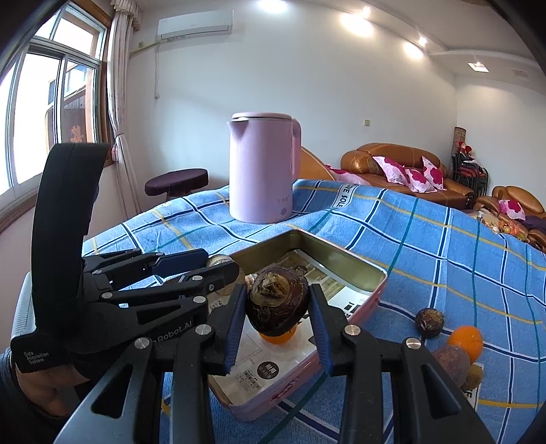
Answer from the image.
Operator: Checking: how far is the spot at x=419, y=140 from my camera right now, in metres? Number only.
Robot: 2.515
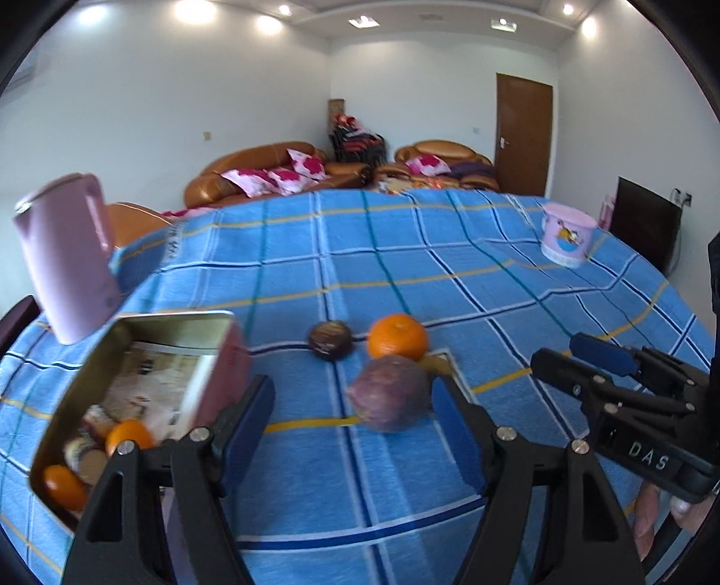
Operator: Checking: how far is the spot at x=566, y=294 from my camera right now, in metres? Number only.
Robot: 0.264
